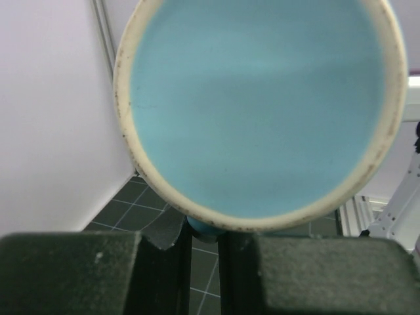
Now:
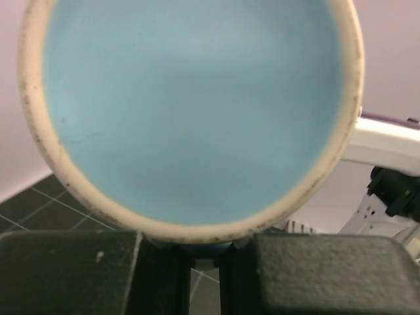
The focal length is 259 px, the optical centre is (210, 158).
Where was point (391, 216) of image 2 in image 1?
out of view
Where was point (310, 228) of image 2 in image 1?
[361, 196]
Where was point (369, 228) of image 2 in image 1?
[418, 186]
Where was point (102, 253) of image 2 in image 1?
on the gripper
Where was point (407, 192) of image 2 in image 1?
out of view
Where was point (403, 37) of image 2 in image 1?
out of view
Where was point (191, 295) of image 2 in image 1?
on the gripper
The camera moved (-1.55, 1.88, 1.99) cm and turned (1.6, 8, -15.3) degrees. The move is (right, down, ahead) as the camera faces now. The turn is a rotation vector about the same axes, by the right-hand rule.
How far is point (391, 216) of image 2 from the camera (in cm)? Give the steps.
Match in image 1: out of view, so can't triangulate
Depth ≈ 38.3 cm
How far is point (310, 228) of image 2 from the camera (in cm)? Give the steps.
Match in image 1: (361, 196)
Lens distortion: small
With the camera's turn undone = (361, 196) rotated by (-1.6, -8, 15.3) degrees = (302, 232)
Shift in x = 302 − 310 = -8 px, too small to triangulate
Depth ≈ 83.8 cm
